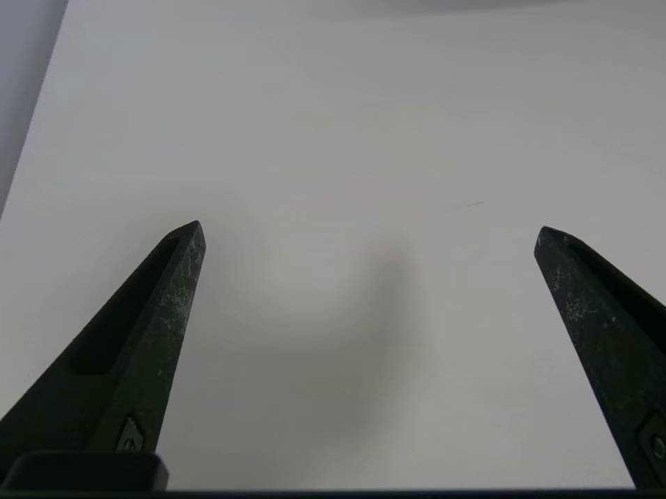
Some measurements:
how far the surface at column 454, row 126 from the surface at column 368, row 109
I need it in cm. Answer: 5.0 cm.
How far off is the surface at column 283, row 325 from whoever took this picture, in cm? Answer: 22.2 cm.
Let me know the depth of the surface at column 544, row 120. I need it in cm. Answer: 23.9 cm.
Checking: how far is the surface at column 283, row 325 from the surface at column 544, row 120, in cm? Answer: 17.5 cm.
